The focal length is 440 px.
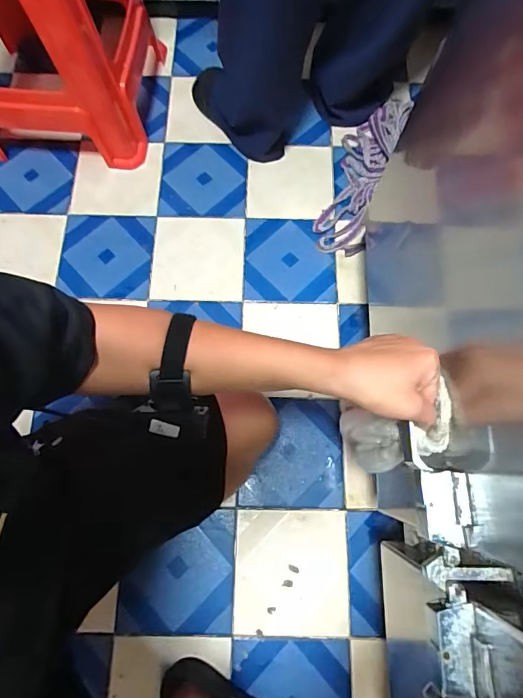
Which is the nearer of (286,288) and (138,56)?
(286,288)

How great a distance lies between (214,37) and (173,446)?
40.28 inches

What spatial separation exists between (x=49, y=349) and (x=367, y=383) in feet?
0.854

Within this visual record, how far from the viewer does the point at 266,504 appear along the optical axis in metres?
0.855

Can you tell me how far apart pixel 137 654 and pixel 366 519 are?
0.463 meters

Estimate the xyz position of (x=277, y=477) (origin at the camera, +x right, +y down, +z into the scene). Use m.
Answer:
(0.030, 0.238, 0.863)

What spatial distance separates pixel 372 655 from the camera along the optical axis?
0.802m

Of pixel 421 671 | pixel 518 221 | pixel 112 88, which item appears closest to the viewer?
pixel 421 671

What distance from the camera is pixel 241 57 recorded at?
39.69 inches

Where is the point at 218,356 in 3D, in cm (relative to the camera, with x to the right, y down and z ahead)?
(-3.9, 0.4, 39.8)

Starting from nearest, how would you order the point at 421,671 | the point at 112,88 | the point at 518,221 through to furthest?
the point at 421,671, the point at 112,88, the point at 518,221

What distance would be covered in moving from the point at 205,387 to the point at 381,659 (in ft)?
2.219

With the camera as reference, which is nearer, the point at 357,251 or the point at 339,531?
the point at 339,531

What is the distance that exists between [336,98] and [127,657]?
1194 millimetres

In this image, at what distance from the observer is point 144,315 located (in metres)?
0.403

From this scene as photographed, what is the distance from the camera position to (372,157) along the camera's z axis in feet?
3.294

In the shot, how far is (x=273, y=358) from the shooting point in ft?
1.302

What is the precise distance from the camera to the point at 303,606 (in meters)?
0.820

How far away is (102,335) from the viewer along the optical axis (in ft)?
1.268

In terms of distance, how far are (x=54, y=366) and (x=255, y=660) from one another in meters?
0.700

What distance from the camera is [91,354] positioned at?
389 millimetres

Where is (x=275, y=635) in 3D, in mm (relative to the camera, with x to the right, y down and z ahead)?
(25, 490, 812)

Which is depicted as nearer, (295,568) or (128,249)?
(295,568)
